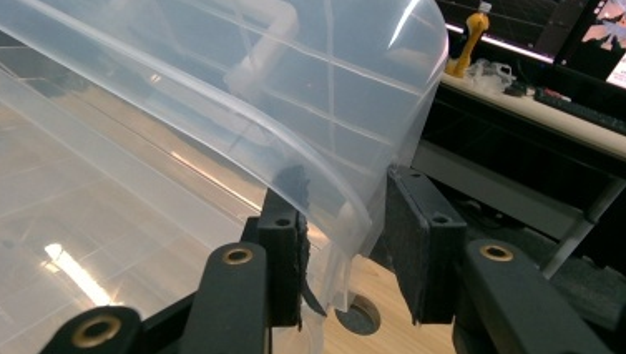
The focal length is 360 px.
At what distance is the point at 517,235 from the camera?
186.1cm

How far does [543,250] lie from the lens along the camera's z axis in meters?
1.799

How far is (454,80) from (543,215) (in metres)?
0.797

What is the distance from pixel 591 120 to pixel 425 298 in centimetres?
136.0

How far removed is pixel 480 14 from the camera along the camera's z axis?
1059 millimetres

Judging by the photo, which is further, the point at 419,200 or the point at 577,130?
the point at 577,130

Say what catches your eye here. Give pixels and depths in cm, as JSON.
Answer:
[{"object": "yellow bottle", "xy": [474, 34], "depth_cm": 108.2}]

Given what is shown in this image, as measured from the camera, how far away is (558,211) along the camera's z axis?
1.435m

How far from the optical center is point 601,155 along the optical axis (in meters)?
0.927

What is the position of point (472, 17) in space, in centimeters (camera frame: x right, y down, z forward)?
(48.0, -48.0, 106.5)

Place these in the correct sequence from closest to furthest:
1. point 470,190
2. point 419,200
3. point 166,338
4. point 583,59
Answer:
point 166,338 < point 419,200 < point 583,59 < point 470,190

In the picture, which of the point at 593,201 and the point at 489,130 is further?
the point at 489,130

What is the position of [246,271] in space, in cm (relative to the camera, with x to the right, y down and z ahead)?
(-1.2, 1.7, 6.7)

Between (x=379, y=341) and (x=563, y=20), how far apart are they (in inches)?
54.28

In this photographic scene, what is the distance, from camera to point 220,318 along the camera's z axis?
0.183 ft

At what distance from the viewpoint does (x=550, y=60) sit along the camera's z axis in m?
1.274

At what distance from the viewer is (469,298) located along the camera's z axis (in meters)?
0.070

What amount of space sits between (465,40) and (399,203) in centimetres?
120.5
